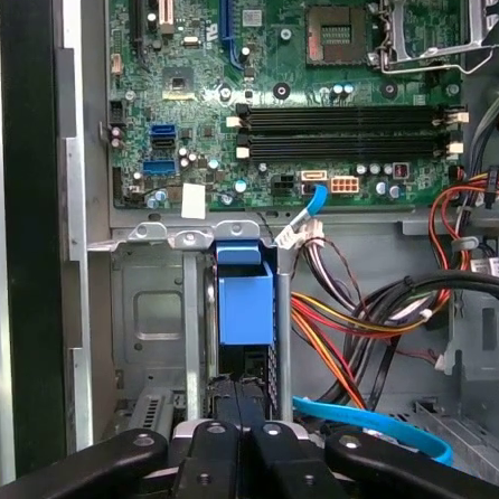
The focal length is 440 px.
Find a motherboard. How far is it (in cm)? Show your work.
Position in the image: (248, 94)
Endpoints: (110, 87), (460, 87)
Span in the image = 460 - 110 = 350 px
True span ≈ 24.6 cm
Distance = focal length · true span / span in the image = 440 · 24.6 / 350 = 30.9 cm
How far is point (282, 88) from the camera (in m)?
0.31
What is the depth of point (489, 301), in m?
0.27
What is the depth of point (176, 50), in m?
0.31
